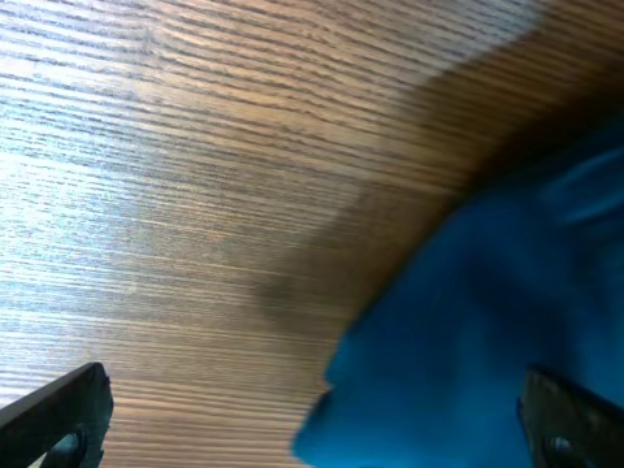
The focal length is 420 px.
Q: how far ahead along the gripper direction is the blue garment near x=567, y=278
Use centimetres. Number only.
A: 5.3
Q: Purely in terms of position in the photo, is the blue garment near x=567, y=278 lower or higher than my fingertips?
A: higher
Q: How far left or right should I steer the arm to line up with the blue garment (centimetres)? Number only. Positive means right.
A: 8.7
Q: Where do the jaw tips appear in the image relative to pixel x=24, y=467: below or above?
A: above
